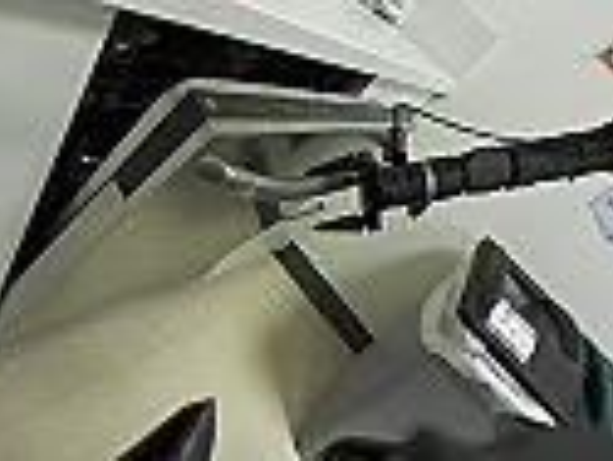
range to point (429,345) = 923 mm.
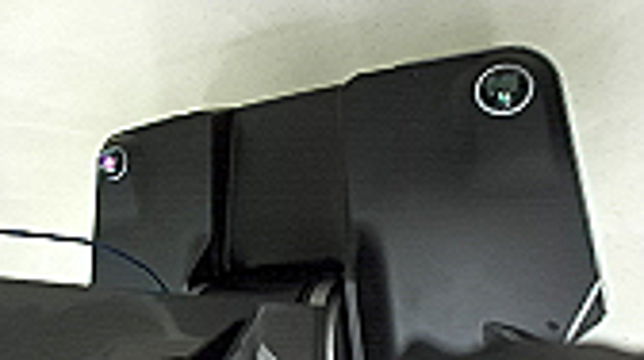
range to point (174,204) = 484 mm.
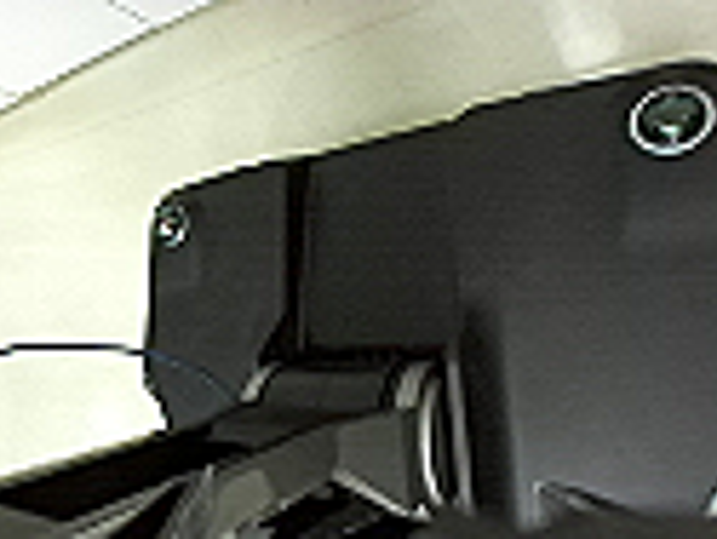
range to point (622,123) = 429 mm.
